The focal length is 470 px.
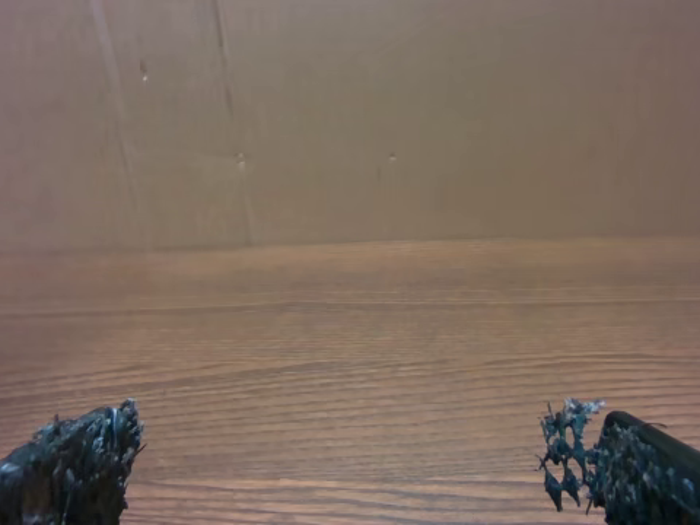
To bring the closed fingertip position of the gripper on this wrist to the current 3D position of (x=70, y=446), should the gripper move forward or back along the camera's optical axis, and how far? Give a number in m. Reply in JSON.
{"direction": "back", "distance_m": 0.017}

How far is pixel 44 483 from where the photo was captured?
0.235 ft

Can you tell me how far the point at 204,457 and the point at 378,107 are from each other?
1.373ft

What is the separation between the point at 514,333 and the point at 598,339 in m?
0.072

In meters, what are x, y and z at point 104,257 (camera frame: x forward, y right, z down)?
(0.648, -0.329, -0.007)

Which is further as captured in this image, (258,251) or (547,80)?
(258,251)

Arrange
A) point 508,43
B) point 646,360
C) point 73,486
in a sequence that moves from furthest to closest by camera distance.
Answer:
point 508,43 → point 646,360 → point 73,486

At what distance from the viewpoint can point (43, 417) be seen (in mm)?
373

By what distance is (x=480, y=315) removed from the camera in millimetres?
456

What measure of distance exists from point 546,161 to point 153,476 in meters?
0.527

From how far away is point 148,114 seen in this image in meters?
0.586

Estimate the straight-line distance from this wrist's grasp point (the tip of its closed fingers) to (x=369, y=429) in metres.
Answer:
0.257

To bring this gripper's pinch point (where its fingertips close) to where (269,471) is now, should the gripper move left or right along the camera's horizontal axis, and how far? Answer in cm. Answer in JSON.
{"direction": "left", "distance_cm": 5.6}

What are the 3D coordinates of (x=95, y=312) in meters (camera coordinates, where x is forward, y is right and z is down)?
(0.514, -0.271, 0.054)

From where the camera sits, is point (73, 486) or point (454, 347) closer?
point (73, 486)

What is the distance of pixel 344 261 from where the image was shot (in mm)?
583

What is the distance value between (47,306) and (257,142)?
301 mm

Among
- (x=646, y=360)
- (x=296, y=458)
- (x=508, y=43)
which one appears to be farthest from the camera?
(x=508, y=43)

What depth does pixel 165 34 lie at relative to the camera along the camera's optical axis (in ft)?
1.791

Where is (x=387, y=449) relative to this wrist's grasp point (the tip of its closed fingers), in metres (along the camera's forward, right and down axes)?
(0.225, 0.022, 0.092)

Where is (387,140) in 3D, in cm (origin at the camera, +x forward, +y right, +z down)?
(58.0, 4.6, -15.0)

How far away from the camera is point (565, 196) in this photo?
0.594 meters

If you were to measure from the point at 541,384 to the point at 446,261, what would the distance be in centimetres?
22.5

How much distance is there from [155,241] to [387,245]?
0.317 metres

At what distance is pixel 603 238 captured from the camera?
0.597 metres

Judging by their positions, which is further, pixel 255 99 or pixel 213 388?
pixel 255 99

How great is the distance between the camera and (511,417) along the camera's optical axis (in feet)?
1.103
